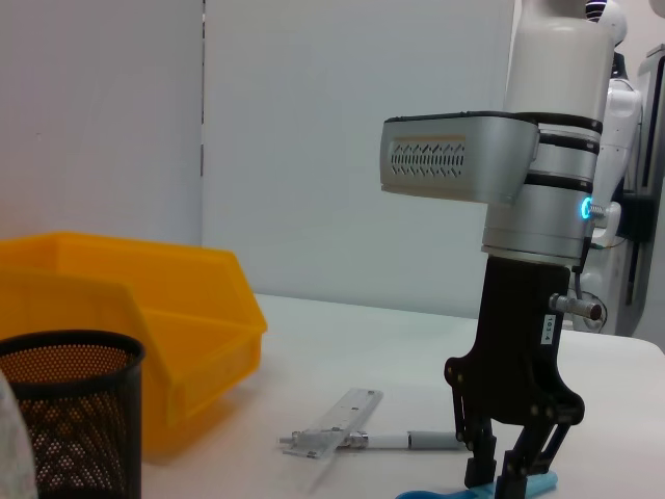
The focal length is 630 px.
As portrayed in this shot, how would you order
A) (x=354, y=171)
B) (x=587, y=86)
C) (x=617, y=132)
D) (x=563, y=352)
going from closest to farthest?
(x=587, y=86), (x=563, y=352), (x=354, y=171), (x=617, y=132)

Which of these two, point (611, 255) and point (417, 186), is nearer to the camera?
point (417, 186)

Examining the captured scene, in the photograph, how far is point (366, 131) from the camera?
81.7 cm

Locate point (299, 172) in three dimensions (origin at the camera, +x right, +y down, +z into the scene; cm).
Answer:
(-3.4, -10.8, 85.0)

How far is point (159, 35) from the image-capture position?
74.3 centimetres

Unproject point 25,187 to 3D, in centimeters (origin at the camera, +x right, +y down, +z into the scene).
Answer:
(-26.1, -5.6, 55.6)

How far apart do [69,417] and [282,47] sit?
0.638 m

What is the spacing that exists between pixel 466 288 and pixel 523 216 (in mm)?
496

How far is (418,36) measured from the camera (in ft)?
2.559

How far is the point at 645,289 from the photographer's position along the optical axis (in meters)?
1.930

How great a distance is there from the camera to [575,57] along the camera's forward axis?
12.81 inches

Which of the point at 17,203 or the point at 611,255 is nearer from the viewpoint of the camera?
the point at 17,203

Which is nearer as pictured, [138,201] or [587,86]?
[587,86]

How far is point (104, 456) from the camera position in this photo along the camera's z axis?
0.307 metres

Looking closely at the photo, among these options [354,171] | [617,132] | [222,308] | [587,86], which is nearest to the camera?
[587,86]

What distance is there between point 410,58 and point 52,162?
0.438 metres

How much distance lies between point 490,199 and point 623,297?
72.33 inches

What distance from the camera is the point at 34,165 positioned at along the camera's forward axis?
0.564m

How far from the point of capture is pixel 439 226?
81.3cm

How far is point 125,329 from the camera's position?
1.342ft

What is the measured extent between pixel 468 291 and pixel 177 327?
418mm

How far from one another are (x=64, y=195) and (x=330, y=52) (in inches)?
15.11

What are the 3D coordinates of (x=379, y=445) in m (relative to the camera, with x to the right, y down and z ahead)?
(0.039, 0.137, 0.450)
